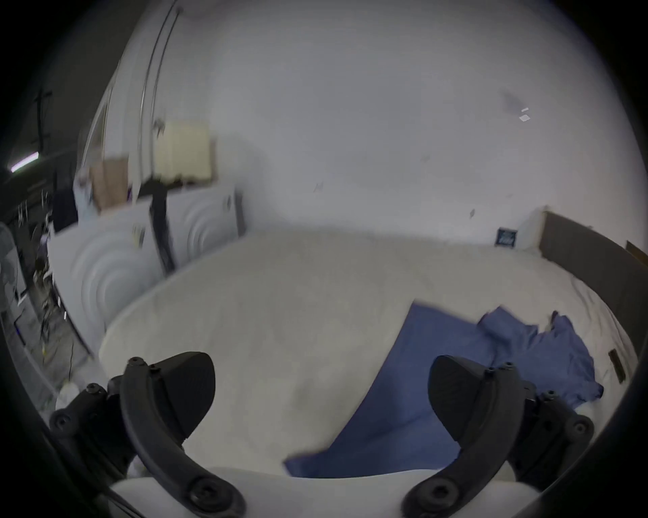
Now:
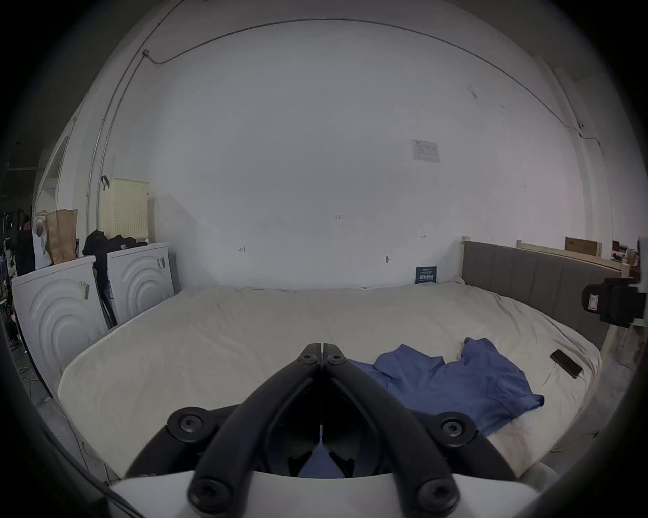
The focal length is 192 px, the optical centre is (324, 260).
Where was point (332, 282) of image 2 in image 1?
[413, 230]
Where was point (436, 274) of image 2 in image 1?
[516, 240]
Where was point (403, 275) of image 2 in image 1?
[483, 234]
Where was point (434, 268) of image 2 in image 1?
[515, 233]
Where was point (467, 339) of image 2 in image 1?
[554, 312]
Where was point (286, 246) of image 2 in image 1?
[367, 186]
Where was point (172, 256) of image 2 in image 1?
[239, 195]
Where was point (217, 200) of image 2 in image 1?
[288, 137]
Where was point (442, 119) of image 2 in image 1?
[525, 78]
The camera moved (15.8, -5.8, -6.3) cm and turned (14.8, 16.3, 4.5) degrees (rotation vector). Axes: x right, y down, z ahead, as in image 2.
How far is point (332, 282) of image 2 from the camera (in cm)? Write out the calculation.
Match in image 1: (413, 230)
Lens distortion: too large to triangulate
Depth ≈ 126.2 cm
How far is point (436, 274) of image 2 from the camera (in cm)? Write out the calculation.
Match in image 1: (516, 240)
Lens distortion: too large to triangulate
Depth ≈ 125.6 cm
